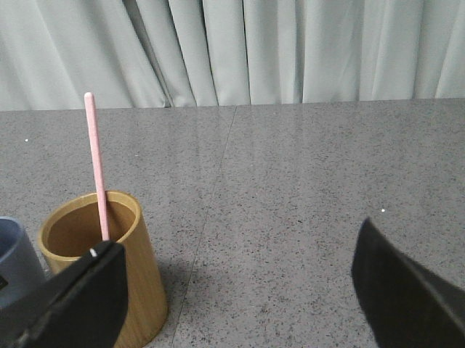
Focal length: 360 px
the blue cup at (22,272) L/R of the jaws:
Left
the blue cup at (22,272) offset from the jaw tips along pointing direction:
16.8 cm
